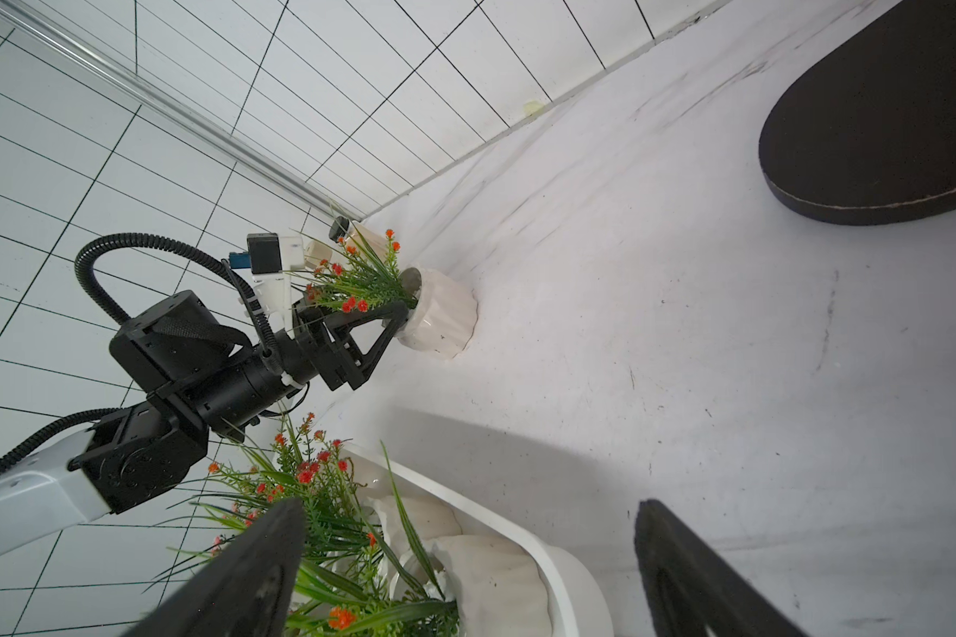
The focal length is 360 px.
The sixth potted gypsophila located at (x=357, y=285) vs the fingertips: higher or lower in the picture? higher
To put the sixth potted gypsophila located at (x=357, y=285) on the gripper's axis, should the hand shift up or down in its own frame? down
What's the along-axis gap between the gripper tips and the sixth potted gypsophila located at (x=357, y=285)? 292 mm
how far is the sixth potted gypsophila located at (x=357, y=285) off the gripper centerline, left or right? left 120 mm
